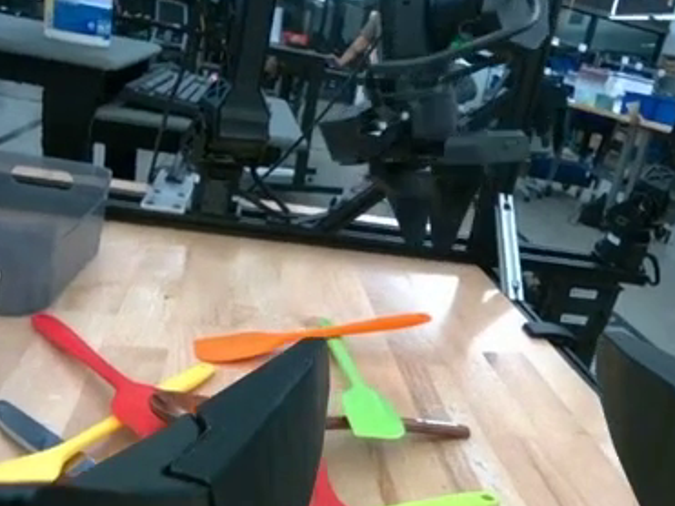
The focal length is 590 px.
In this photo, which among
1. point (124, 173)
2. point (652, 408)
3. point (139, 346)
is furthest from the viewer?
point (124, 173)

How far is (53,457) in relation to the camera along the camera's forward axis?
330 mm

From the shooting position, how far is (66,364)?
436 mm

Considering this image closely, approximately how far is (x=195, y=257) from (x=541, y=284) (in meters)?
0.47

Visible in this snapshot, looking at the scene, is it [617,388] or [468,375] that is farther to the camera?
[468,375]

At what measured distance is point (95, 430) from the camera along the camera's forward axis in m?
0.36

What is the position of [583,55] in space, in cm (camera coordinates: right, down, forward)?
(213.3, -171.7, 488.8)

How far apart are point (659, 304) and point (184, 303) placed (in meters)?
3.14

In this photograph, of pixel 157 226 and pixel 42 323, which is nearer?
pixel 42 323

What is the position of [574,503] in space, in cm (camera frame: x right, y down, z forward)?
(15.0, 15.9, 35.8)

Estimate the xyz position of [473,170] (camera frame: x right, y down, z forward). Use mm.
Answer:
(106, -64, 446)

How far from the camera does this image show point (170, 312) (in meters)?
0.53

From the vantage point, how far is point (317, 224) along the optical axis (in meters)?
0.76

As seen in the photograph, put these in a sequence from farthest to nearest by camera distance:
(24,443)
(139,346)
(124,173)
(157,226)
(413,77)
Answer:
1. (124,173)
2. (157,226)
3. (139,346)
4. (413,77)
5. (24,443)

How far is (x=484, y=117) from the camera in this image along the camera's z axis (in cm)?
73.7

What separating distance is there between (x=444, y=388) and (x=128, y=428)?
0.24m

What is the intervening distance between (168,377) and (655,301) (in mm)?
3266

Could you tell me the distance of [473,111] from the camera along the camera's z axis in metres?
0.74

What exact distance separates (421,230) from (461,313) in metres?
0.17

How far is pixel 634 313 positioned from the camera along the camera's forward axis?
9.411ft

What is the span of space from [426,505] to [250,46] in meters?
0.53

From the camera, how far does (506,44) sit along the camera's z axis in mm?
391
